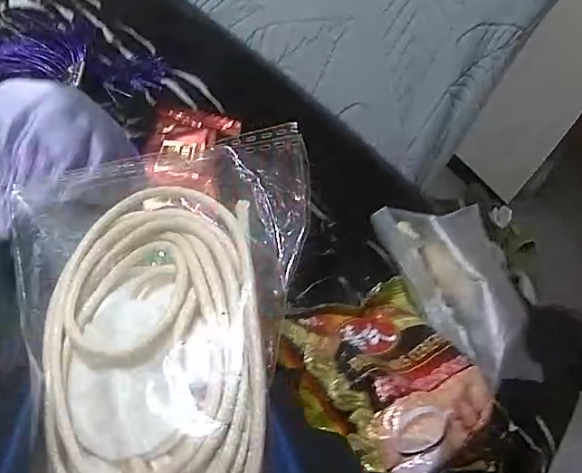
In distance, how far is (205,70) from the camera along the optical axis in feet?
0.973

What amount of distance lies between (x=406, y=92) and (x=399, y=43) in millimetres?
47

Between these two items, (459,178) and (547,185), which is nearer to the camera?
(459,178)

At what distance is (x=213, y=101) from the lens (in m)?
0.279

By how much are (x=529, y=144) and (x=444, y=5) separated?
1202 mm

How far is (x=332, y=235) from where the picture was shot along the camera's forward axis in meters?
0.252

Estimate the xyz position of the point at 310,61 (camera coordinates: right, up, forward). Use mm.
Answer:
(24, 171, 534)

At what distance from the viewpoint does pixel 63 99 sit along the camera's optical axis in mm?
188

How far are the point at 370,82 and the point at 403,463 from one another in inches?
16.89

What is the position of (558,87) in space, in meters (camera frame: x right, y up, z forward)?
(0.776, 0.401, 1.405)

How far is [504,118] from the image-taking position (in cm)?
153.5

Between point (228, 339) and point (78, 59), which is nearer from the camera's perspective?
point (228, 339)

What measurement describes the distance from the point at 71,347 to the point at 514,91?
5.260 ft

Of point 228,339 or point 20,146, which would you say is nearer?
point 228,339

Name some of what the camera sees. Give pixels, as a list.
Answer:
- bagged rope coil (155, 377)

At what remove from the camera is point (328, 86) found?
0.533 meters

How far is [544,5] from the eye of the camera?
44.1 centimetres

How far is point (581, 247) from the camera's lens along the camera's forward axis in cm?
176.1
